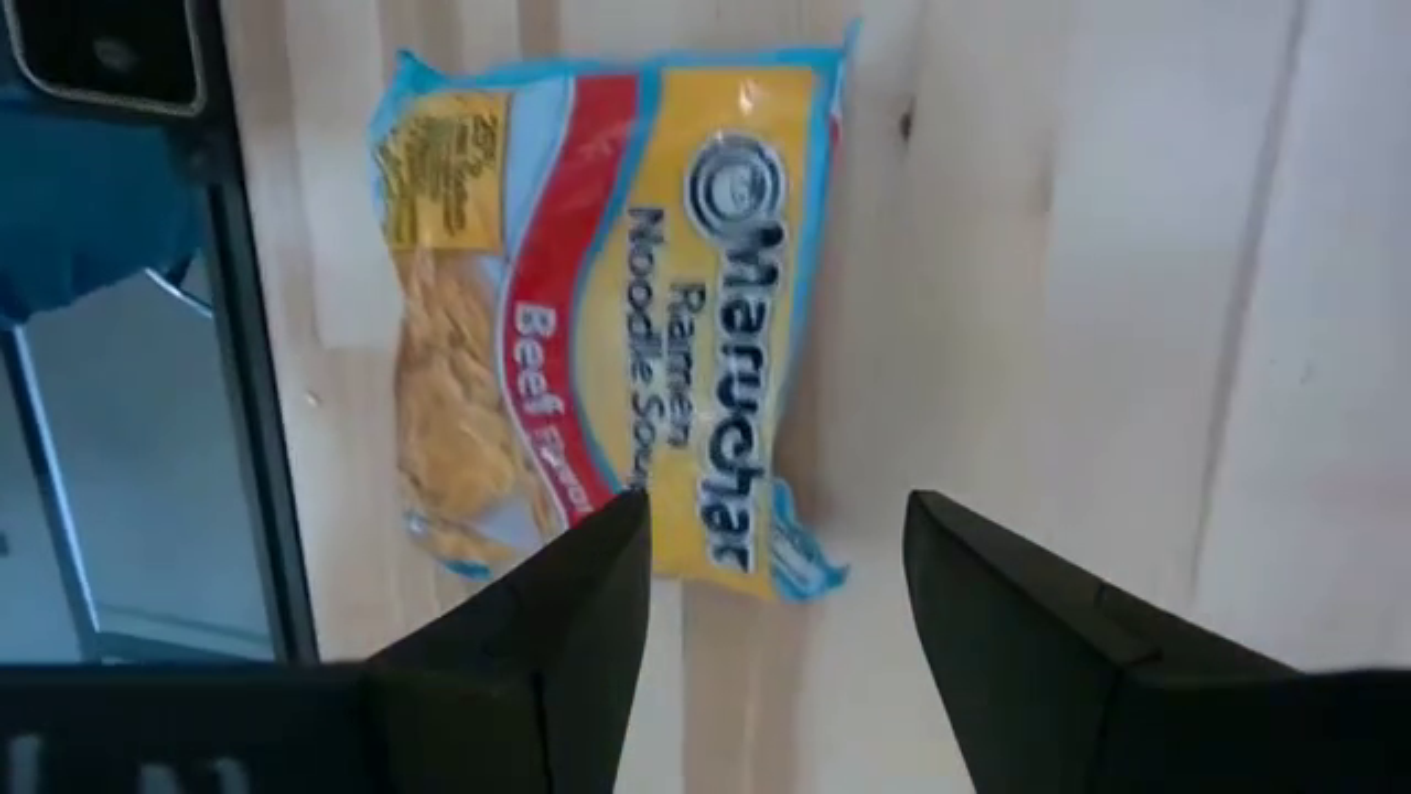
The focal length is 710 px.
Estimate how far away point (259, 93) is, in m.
0.211
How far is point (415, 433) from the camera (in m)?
0.178
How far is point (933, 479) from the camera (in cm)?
18.4
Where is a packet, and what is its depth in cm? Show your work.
Location: (600, 190)
Opposite edges: (404, 323), (803, 323)
Size in the image = 803 - 404 = 399 px
Physical size ~ 9.4 cm
Depth = focal length * physical size / size in the image = 710 * 9.4 / 399 = 16.7 cm
